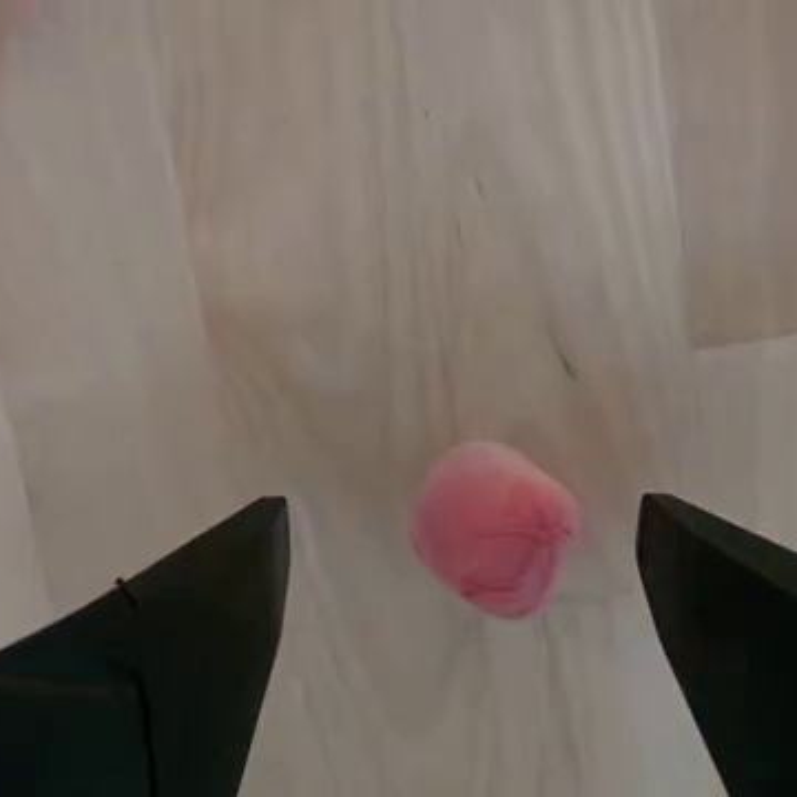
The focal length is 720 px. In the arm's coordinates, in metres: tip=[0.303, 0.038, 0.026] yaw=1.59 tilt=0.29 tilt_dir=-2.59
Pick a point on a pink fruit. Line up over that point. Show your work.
Pink fruit: pixel (494, 528)
Going straight down, the gripper lands at: (465, 503)
Gap right in the picture ≈ 0.005 m
Gap up in the picture ≈ -0.004 m
Picture right, in the arm's axes = (cos(yaw), sin(yaw)) = (cos(1.59), sin(1.59)) = (-0.019, 1.000)
Picture up, in the arm's axes = (-sin(yaw), cos(yaw)) = (-1.000, -0.019)
Move = gap right × picture right + gap up × picture up = 0.005 × (-0.019, 1.000) + (-0.004) × (-1.000, -0.019) = (0.004, 0.005) m
New position = tip + move = (0.303, 0.038) + (0.004, 0.005) = (0.307, 0.043) m
Distance to move = √(0.004² + 0.005²) = 0.006 m
Lined up before moving (within 0.02 m)? 0.006 < 0.02, so yes
